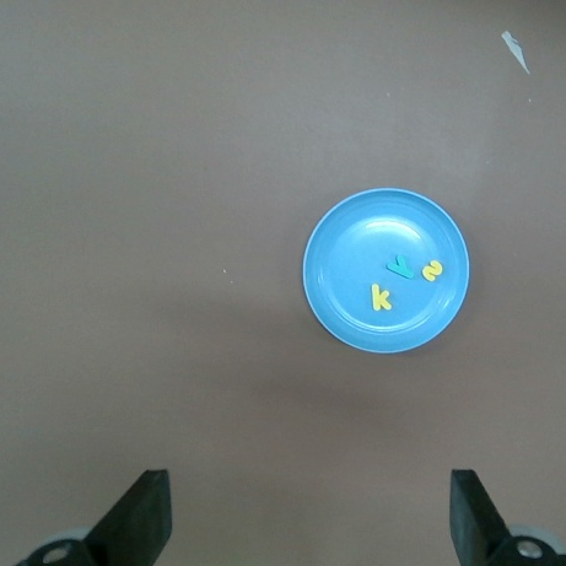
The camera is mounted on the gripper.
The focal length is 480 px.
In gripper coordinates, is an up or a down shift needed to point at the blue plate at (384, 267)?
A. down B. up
B
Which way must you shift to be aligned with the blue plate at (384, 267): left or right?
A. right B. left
A
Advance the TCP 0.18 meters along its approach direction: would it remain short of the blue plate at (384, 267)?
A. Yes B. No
A
